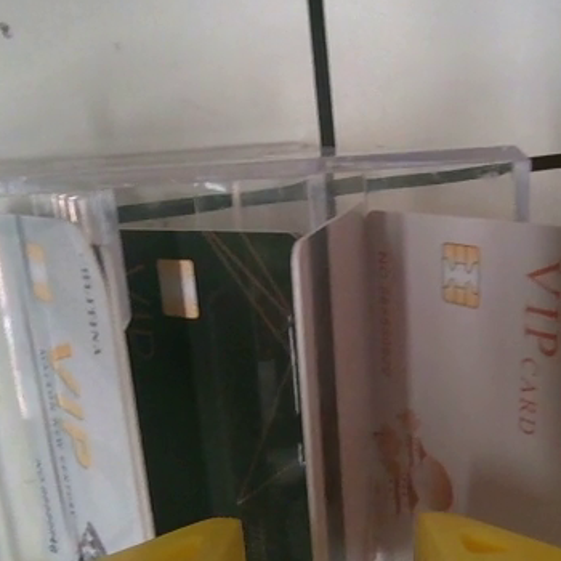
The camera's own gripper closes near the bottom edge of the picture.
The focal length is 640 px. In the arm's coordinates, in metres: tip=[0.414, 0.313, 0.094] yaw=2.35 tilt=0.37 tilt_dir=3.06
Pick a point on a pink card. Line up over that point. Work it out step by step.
Pink card: pixel (508, 387)
Going straight down, the gripper lands at: (292, 479)
Offset right in the image ≈ 0.037 m
Offset up in the image ≈ 0.017 m
Image right, in the arm's axes = (cos(yaw), sin(yaw)) = (cos(2.35), sin(2.35)) = (-0.703, 0.711)
Image up, in the arm's axes = (-sin(yaw), cos(yaw)) = (-0.711, -0.703)
Move = offset right · image right + offset up · image up = 0.037 · (-0.703, 0.711) + 0.017 · (-0.711, -0.703) = (-0.038, 0.014) m
Target = tip + move = (0.414, 0.313) + (-0.038, 0.014) = (0.376, 0.327) m
Length of the move = √((-0.038)² + 0.014²) = 0.040 m
Lined up already (within 0.02 m)? 0.040 ≥ 0.02, so no
